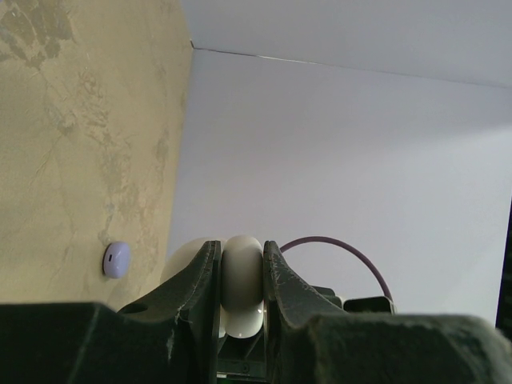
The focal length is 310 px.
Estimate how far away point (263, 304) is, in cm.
7.6
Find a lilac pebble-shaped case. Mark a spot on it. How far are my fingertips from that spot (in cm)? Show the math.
Where the fingertips would meet: at (242, 247), depth ≈ 14.8 cm
Lilac pebble-shaped case: at (117, 260), depth ≈ 40.1 cm
Forward = object depth - fingertip depth = 40.1 - 14.8 = 25.3 cm
Right of the fingertips ≈ -17.7 cm
Down from the fingertips ≈ 6.0 cm
Total distance = sqrt(forward^2 + right^2 + down^2) = sqrt(25.3^2 + (-17.7)^2 + 6.0^2) = 31.5 cm
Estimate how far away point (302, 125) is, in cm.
82.5
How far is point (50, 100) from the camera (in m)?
0.260
